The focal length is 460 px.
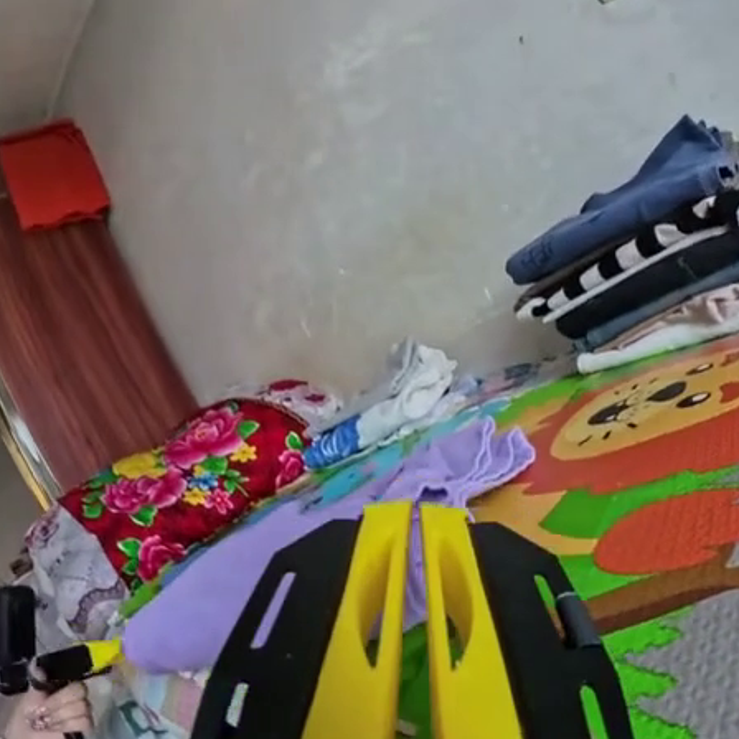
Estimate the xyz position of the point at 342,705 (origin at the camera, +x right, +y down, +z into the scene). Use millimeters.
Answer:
(-5, 50, 58)

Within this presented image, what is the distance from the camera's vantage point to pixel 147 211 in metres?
2.382

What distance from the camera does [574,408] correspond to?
669 mm

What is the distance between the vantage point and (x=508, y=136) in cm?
124.9

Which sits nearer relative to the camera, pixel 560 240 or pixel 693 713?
pixel 693 713

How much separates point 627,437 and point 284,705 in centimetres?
47.0

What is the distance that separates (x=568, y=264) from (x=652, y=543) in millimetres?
726

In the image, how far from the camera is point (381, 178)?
60.46 inches

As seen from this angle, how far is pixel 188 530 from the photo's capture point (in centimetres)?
127.4

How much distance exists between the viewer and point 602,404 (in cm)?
61.1

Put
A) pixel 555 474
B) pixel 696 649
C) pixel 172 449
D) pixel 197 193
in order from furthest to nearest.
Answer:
pixel 197 193
pixel 172 449
pixel 555 474
pixel 696 649

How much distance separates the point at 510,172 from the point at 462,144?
0.553ft

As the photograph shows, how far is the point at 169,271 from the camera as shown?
242.7cm

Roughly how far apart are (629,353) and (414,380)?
2.043ft

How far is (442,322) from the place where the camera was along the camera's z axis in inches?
62.13

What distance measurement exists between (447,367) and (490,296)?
0.263 metres

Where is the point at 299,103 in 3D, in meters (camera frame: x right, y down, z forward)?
(-0.258, -0.981, 1.614)

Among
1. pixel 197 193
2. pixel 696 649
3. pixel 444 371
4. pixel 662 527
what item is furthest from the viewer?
pixel 197 193

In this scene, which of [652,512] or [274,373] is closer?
[652,512]

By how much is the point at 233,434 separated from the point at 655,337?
139.6 cm

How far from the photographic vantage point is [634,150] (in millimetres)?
1063

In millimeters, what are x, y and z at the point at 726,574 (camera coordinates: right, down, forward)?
(185, 92, 178)

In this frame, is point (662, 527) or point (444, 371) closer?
point (662, 527)
